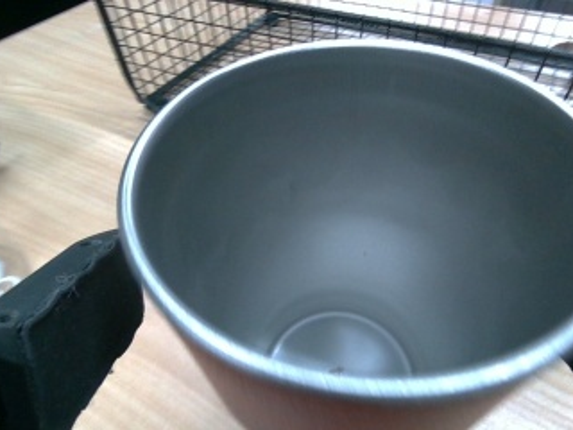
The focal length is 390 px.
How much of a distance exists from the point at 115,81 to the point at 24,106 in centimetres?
7.8

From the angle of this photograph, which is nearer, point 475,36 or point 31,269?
point 475,36

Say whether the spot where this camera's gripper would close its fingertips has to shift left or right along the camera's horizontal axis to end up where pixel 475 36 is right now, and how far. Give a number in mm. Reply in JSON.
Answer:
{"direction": "right", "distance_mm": 65}

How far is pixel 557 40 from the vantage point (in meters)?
0.357

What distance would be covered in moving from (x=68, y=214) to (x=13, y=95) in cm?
18.5

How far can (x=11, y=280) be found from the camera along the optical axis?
8.36 inches

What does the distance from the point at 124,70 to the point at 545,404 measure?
322 mm

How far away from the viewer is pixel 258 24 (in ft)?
1.373

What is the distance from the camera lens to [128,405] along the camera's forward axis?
0.170 meters

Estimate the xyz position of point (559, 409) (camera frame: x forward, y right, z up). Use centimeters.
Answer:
(15.4, 11.1, -7.9)

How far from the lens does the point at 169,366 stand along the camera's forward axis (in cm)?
18.0

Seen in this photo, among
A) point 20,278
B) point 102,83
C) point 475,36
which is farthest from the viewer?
point 102,83

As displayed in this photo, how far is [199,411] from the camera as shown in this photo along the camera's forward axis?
0.166m

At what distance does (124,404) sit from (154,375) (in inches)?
0.64

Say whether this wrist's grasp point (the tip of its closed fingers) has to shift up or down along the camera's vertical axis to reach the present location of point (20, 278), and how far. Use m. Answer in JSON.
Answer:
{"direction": "down", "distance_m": 0.028}

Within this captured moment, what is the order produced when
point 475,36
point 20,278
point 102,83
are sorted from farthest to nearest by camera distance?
1. point 102,83
2. point 20,278
3. point 475,36

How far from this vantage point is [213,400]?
169 millimetres

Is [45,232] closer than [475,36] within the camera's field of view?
No

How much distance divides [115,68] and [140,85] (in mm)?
52

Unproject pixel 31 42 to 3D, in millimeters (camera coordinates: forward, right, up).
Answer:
(433, -280, 190)

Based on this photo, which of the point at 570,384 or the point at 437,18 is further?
the point at 437,18

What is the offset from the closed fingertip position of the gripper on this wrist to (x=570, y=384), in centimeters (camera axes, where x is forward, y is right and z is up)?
(4.8, 10.8, -6.5)

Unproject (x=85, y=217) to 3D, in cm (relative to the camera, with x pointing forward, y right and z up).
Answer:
(24.7, -12.6, -0.2)

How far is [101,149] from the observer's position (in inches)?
11.55

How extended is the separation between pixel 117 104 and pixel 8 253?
157 millimetres

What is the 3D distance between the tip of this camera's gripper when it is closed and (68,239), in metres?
0.189

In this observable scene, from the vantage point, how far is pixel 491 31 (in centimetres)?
37.8
